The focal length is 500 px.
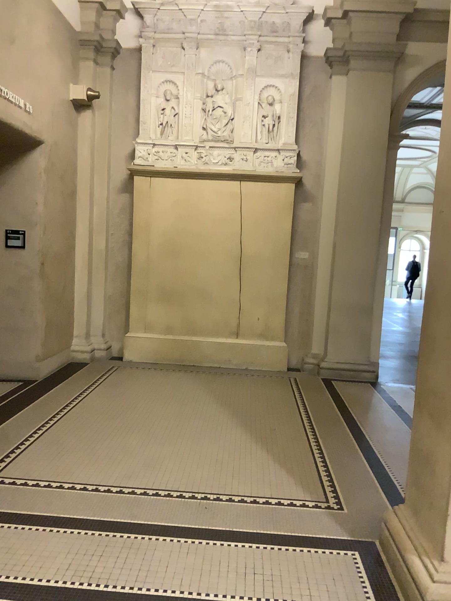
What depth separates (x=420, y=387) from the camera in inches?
103

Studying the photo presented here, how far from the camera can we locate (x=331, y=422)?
4.71 metres

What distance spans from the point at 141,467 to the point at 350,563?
161 cm

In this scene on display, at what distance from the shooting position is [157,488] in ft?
10.9

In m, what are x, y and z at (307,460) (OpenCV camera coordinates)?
(0.65, 1.29, 3.89)

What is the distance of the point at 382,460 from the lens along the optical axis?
401 centimetres

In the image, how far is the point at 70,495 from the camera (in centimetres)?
316

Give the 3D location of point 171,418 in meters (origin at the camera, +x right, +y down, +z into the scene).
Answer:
(-0.49, 1.15, 4.64)

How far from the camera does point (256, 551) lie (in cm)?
268

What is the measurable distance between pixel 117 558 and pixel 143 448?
1.40 metres

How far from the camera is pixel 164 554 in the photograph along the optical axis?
2.61 meters

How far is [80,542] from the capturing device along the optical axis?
269 cm

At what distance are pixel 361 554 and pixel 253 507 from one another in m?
0.72

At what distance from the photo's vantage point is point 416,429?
263 centimetres

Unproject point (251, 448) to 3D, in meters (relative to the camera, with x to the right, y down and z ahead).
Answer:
(0.22, 1.25, 4.05)
